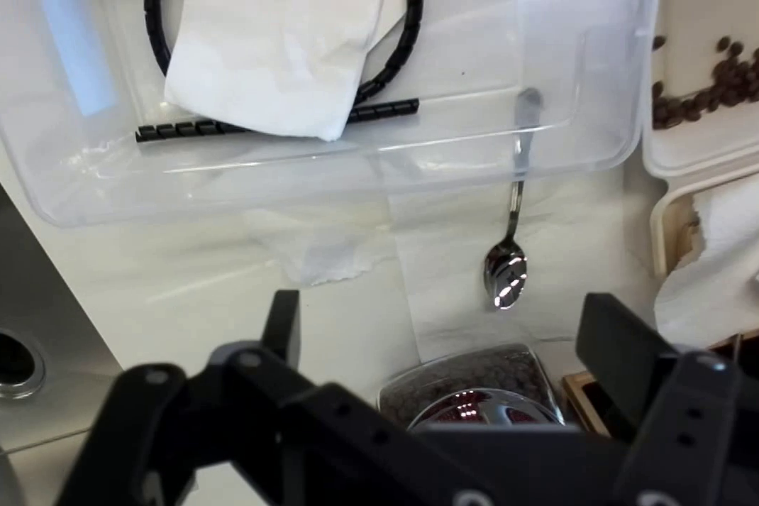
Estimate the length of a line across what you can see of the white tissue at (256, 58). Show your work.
Actual size ≈ 12.4 cm
Edges: (175, 48), (361, 71)
Apparent size = √((361 - 175)² + (71 - 48)²) = 187 px
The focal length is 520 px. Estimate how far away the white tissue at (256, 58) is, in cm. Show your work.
Depth = focal length · actual size / apparent size = 520 · 12.4 / 187 = 34.5 cm
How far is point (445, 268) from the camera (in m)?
0.430
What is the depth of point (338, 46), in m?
0.342
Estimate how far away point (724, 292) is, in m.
0.415
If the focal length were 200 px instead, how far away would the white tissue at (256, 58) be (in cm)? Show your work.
Depth = focal length · actual size / apparent size = 200 · 12.4 / 187 = 13.3 cm
